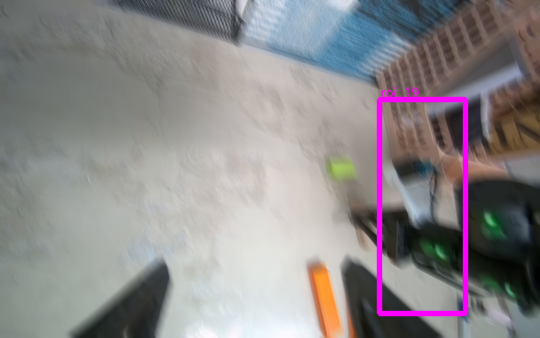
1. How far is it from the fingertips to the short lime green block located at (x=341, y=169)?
The Euclidean distance from the gripper fingertips to the short lime green block located at (x=341, y=169) is 32.4 cm.
